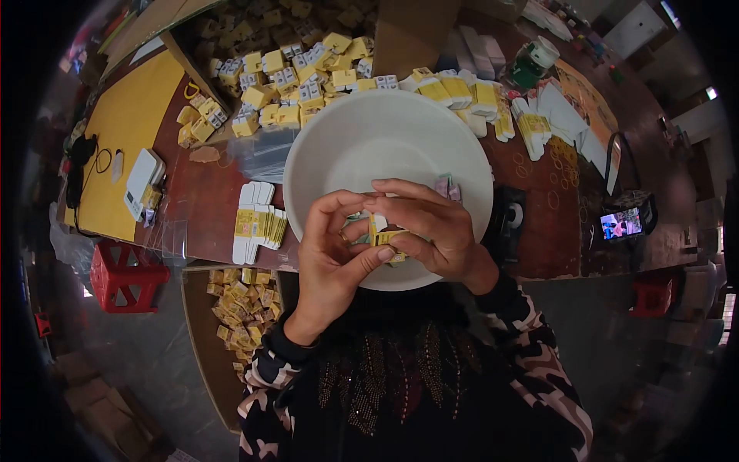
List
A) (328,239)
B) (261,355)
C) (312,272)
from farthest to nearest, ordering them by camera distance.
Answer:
(261,355) > (328,239) > (312,272)

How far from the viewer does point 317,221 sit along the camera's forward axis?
213 mm

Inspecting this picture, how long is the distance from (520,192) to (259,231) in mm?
502

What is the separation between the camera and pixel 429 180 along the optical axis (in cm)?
45.1

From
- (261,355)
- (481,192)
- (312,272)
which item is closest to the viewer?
(312,272)

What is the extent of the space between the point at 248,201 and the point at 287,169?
14.5 cm

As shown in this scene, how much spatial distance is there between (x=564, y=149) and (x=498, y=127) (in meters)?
0.24

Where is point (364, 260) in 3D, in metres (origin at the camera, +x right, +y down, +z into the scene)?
(-0.016, 0.028, 0.223)

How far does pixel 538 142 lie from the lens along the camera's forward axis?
0.44 m

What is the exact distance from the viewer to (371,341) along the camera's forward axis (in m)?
0.28

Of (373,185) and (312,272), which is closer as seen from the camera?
(312,272)

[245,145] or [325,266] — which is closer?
[325,266]

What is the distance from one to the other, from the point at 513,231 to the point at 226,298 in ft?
2.73

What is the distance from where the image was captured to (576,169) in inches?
19.02

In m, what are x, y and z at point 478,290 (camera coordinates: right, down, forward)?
(0.126, 0.077, 0.281)

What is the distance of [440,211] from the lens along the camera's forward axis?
21.8cm

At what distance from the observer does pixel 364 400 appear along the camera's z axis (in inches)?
7.96

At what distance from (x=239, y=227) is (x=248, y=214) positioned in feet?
0.11

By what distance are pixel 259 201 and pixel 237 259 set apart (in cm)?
12.1

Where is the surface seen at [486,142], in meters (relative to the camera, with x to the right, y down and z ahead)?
(0.237, -0.200, 0.474)

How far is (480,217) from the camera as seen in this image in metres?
0.35

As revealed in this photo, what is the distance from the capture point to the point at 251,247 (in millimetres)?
394

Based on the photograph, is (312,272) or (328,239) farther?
(328,239)
